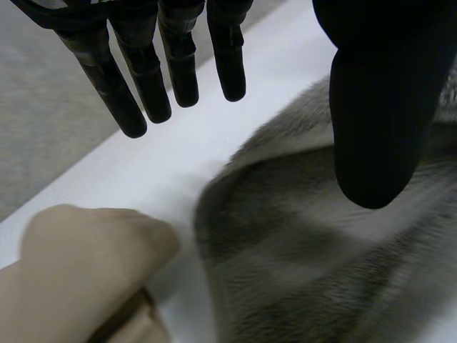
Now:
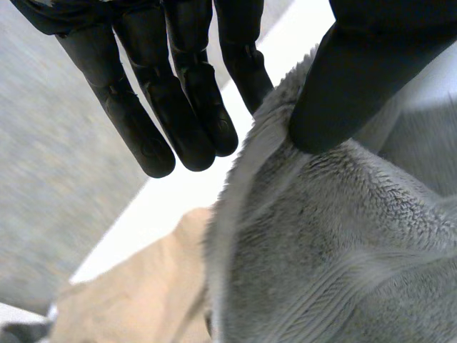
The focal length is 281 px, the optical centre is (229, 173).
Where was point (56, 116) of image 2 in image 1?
out of view
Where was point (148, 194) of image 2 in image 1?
[40, 202]
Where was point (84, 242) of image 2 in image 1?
out of view
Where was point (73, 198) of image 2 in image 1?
out of view
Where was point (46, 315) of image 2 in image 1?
out of view
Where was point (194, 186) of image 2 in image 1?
[110, 194]
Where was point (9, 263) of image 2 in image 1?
out of view
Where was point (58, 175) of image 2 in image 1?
out of view
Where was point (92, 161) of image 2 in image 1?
out of view
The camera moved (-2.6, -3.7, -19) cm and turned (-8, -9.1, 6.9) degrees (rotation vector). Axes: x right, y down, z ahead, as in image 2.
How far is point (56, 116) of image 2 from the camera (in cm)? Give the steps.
Same point in image 1: out of view, so can't triangulate
Depth by eye ~ 56.6 cm
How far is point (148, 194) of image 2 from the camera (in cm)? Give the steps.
Same point in image 1: (40, 202)
Lens distortion: small
With the camera's turn undone = (40, 202) rotated by (8, 9.1, -6.9) degrees = (102, 180)
Parallax in x = 102 - 148 = -46 px
Pixels from centre = 102 - 229 = -127 px
Depth = (focal length * move right - pixels from centre * move ahead) / parallax = (281 * (-2.6) - (-127) * (-19)) / (-46) = (-730.6 - 2413) / (-46) = -3143.6 / (-46) = 68.3 cm
